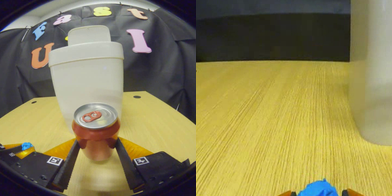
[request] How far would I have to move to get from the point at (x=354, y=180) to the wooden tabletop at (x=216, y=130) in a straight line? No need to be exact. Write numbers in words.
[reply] Twenty centimetres.
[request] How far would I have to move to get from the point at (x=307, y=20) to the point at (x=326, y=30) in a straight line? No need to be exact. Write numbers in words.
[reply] Seven centimetres.
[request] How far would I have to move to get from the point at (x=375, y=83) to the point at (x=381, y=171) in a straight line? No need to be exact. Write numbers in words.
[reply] Eleven centimetres.
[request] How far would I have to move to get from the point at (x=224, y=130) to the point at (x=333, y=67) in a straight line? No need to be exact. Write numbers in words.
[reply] Forty centimetres.
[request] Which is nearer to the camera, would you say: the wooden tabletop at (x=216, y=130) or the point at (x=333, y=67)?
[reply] The wooden tabletop at (x=216, y=130).
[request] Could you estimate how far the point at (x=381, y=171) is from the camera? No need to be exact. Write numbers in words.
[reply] Twenty centimetres.
